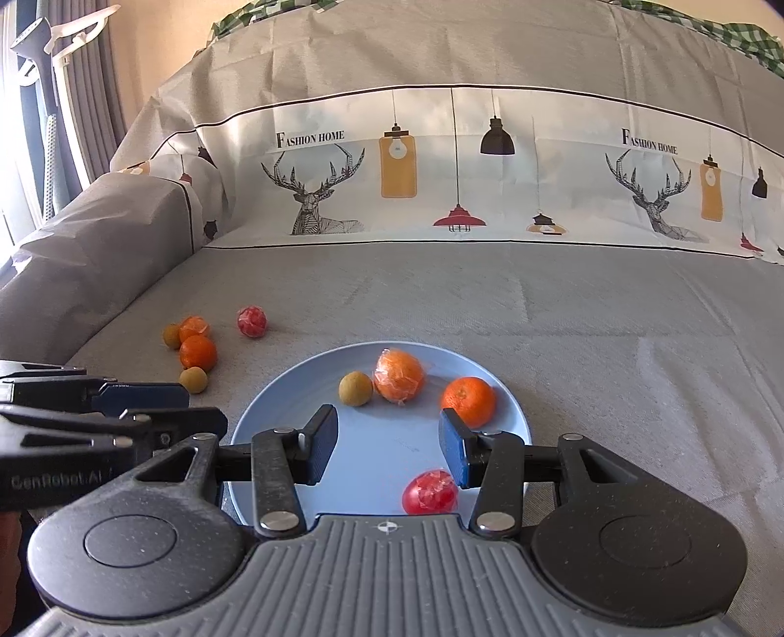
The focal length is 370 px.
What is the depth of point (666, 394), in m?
0.246
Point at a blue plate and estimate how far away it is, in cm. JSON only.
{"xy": [387, 443], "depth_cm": 24.9}
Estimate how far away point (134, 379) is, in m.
0.323
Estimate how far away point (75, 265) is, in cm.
31.6
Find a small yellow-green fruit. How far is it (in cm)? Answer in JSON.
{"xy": [355, 390], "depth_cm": 27.0}
